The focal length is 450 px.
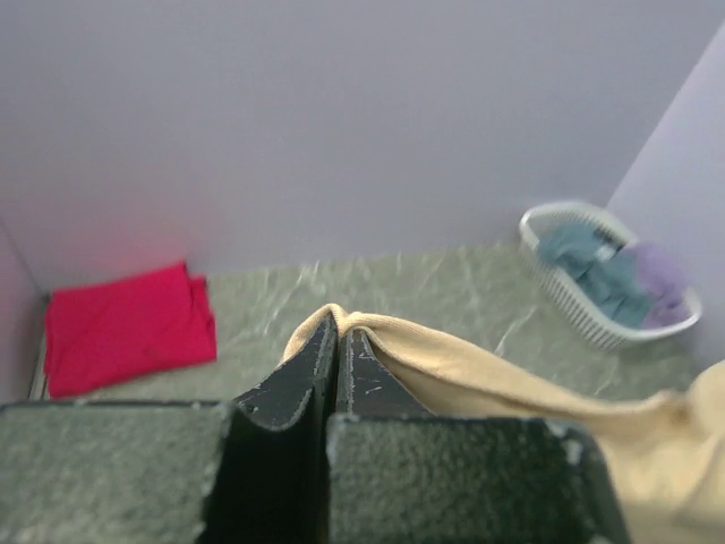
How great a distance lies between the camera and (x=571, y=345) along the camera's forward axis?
2.747 feet

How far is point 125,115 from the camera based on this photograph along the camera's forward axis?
2.006 ft

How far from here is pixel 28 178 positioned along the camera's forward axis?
2.094ft

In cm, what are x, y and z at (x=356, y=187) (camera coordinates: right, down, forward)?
(-0.9, -15.9, 80.8)

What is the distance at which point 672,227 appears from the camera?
2.906 feet

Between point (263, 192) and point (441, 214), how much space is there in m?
0.368

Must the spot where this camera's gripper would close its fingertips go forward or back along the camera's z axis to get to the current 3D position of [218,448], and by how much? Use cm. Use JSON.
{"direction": "back", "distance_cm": 11.6}

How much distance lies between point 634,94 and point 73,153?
0.961 metres

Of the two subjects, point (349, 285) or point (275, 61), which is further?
point (349, 285)

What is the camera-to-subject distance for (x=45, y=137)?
0.605 metres

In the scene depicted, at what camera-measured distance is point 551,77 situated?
29.46 inches

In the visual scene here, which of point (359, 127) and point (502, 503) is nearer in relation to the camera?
point (502, 503)

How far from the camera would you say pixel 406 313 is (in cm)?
84.3

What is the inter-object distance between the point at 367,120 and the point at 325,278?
315 mm

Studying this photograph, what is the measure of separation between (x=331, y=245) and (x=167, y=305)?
325 mm

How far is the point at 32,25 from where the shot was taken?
0.514m

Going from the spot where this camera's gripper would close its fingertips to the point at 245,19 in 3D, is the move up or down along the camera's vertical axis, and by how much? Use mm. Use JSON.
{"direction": "up", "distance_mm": 347}

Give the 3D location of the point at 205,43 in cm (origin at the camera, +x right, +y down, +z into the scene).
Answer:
(-20.3, -30.2, 57.4)

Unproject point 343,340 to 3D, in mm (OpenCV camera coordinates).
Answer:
(-5, 18, 122)

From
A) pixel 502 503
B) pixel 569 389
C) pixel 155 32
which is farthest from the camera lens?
pixel 569 389

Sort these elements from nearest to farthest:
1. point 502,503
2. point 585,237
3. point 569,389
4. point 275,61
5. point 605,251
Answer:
point 502,503 → point 275,61 → point 569,389 → point 605,251 → point 585,237

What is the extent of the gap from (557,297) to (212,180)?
26.94 inches

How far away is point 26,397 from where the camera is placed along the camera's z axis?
2.149ft

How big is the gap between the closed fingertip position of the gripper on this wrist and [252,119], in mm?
594

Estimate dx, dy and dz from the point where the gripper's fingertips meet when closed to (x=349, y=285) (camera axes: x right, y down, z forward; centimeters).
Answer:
(-1.7, 0.2, 72.7)

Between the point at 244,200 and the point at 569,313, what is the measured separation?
0.647 metres

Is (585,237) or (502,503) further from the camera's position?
(585,237)
